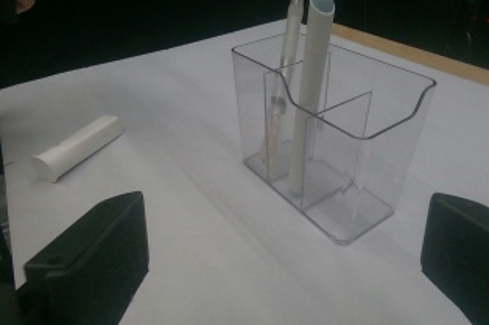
What would a ruler say the white tube at (56, 160) is, lengthwise? Report lengths in cm. -> around 8.9cm
What depth does the camera see the organizer at? Report lengths in cm. -> around 23.7cm
6.4cm: is the organizer wider than that? -> yes
What would you say the width of the white tube at (56, 160) is? Report lengths in cm. -> around 2.3cm
Checking: how far is the white tube at (56, 160) from my camera right now? Report lengths in cm. -> around 29.4cm
